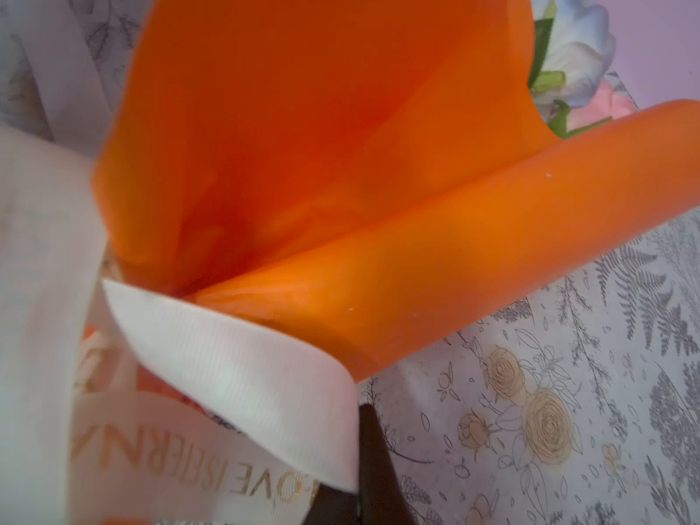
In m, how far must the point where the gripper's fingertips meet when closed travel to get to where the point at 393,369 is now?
0.070

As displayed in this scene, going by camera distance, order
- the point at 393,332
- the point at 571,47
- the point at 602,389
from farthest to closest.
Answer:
1. the point at 602,389
2. the point at 571,47
3. the point at 393,332

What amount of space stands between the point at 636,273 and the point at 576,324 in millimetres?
98

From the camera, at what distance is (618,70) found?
0.365 metres

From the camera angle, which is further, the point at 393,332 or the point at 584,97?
the point at 584,97

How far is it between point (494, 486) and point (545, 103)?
0.758ft

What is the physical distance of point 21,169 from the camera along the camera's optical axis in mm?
64

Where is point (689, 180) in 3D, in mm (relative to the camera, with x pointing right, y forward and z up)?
(171, 142, 39)

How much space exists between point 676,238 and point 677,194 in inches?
8.51

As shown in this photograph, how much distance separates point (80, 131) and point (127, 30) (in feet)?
0.222

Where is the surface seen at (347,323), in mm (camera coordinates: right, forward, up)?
(-1, 96, -19)

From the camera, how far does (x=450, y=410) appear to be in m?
0.165

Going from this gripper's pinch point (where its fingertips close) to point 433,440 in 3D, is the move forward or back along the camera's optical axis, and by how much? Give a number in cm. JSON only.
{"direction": "forward", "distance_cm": 6.2}

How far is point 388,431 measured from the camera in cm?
15.2

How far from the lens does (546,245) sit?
0.117 m

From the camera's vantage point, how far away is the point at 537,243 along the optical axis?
115 mm

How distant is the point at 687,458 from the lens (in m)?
0.209

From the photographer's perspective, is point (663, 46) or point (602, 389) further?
point (663, 46)

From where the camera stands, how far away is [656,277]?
0.840ft

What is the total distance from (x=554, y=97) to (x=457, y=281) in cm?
17.9

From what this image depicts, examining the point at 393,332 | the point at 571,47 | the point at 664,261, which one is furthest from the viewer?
the point at 664,261

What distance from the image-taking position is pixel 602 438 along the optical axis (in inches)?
7.52

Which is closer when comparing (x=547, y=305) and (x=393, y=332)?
(x=393, y=332)

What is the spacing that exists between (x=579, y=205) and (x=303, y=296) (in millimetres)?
118

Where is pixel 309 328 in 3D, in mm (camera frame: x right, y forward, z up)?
(-13, 93, -19)

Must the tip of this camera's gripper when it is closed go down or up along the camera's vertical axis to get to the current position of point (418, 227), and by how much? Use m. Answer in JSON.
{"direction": "up", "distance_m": 0.060}

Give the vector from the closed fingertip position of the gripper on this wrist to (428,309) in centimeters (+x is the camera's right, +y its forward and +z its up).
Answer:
(2.6, 1.0, 3.3)
